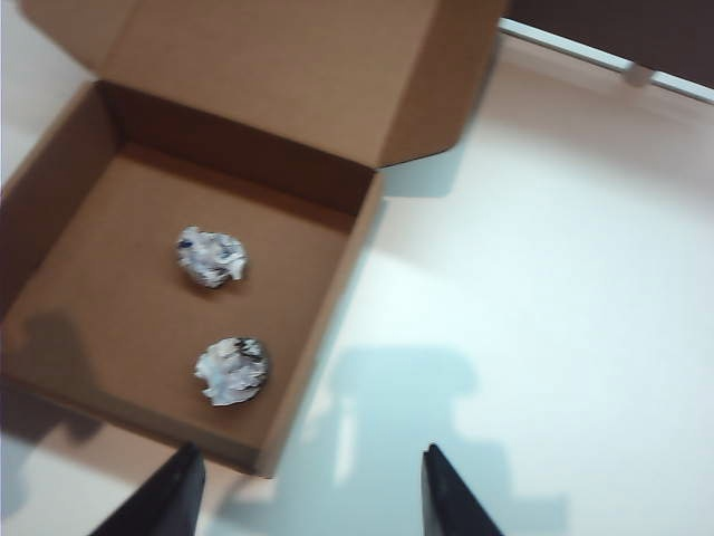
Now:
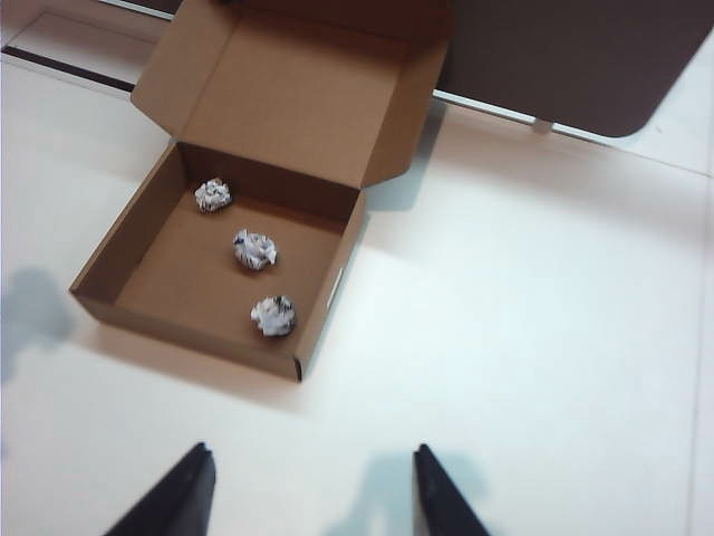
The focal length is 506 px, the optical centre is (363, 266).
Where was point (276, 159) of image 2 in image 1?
[246, 114]
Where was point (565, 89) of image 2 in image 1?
[690, 23]
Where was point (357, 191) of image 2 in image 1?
[371, 171]
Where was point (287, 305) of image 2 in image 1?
[255, 353]
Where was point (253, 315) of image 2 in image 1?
[200, 369]
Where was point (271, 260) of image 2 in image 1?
[235, 274]
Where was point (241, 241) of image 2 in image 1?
[188, 245]
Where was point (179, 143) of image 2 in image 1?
[99, 82]
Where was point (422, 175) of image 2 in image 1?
[465, 143]
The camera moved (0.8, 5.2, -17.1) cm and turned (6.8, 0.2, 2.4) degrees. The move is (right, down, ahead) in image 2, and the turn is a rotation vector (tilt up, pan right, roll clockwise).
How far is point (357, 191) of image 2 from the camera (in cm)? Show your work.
Match in image 1: (371, 171)
Lens distortion: small
With the camera's turn undone = (371, 171) rotated by (-6.8, -0.2, -2.4) degrees = (366, 232)
Disparity in y = 232 - 191 = 41 px
Pixels from centre = 232 - 266 = -34 px
Depth = (focal length × move down - pixels from centre × move ahead) / disparity = (506 × 5.2 - (-34) × (-17.1)) / 41 = (2631.2 - 581.4) / 41 = 2049.8 / 41 = 50.0 cm
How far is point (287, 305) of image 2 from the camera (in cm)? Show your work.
Match in image 1: (255, 353)
Lens distortion: small
With the camera's turn undone = (255, 353) rotated by (-6.8, -0.2, -2.4) degrees = (255, 421)
Disparity in y = 421 - 305 = 116 px
Pixels from centre = 421 - 266 = 155 px
Depth = (focal length × move down - pixels from centre × move ahead) / disparity = (506 × 5.2 - 155 × (-17.1)) / 116 = (2631.2 - (-2650.5)) / 116 = 5281.7 / 116 = 45.5 cm
